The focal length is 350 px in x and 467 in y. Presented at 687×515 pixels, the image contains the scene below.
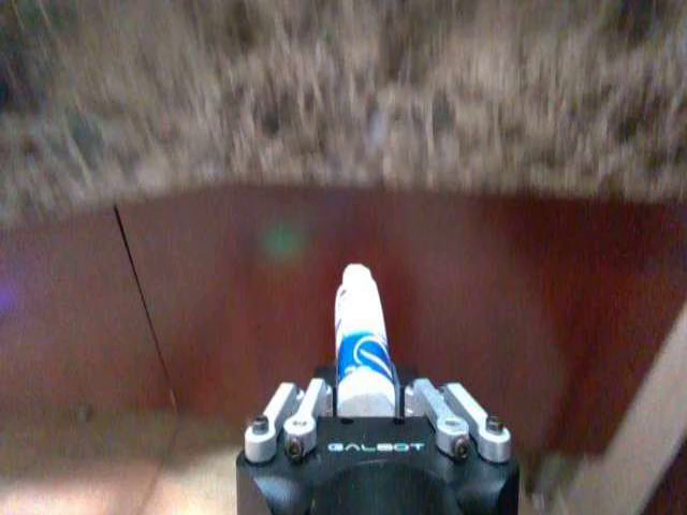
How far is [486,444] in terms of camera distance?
0.412ft

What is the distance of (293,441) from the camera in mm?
124
